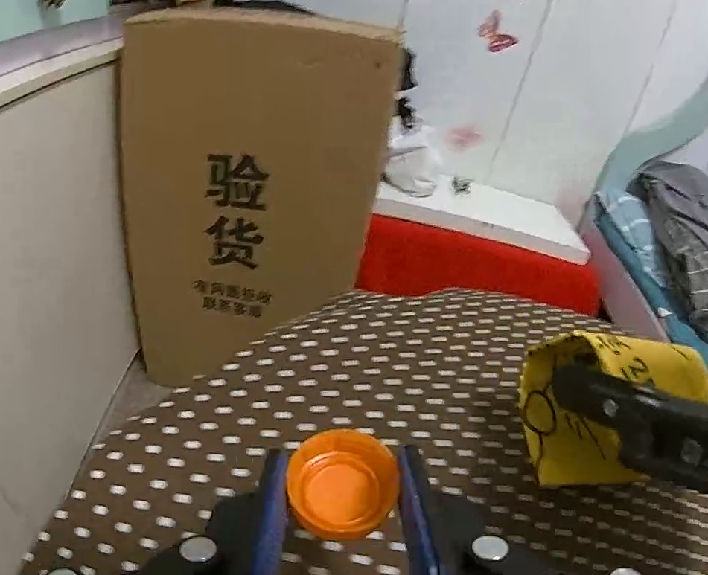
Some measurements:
the brown dotted tabletop seen at <351, 371> distance from viewpoint - 9 inches
camera depth of the orange bottle cap seen at <342, 494> - 4 inches
viewer distance to the tall cardboard box seen at <254, 185> - 29 inches
the spot at <444, 328> distance from viewpoint - 11 inches
depth order the spot at <578, 12> vs the spot at <129, 86> - farther - The spot at <578, 12>
